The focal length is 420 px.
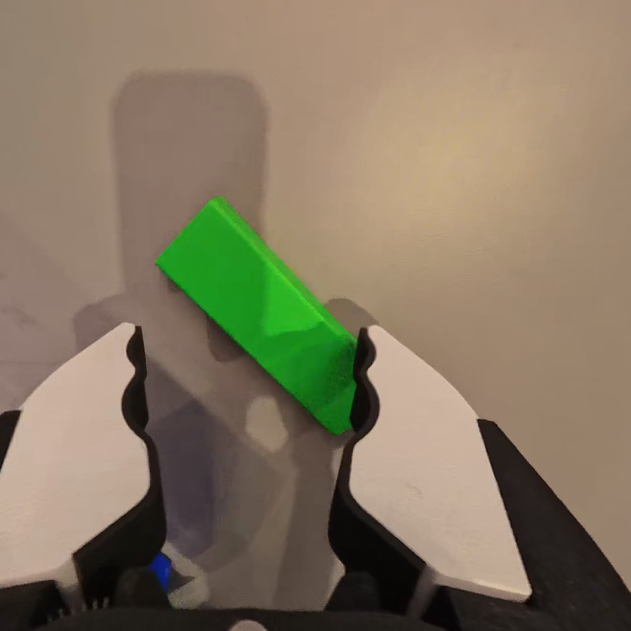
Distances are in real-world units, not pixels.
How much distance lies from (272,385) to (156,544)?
9.8 cm

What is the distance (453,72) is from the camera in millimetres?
134

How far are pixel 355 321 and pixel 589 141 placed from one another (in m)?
0.08

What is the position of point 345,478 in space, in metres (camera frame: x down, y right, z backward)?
(0.030, 0.005, -0.076)

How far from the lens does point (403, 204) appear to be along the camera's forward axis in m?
0.14

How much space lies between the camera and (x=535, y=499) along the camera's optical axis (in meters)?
0.08

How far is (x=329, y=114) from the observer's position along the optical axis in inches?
5.35

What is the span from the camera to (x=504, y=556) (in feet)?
0.22

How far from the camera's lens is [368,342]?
4.69 inches

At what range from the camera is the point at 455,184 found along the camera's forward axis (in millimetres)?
143

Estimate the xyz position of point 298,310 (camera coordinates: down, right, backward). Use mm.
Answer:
(-1, -7, -140)

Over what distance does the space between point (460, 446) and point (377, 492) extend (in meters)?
0.02

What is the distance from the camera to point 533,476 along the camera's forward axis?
0.269 ft

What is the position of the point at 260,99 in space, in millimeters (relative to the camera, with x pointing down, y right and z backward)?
(-65, -18, -134)

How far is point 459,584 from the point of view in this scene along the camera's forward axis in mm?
61

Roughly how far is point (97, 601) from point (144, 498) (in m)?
0.02
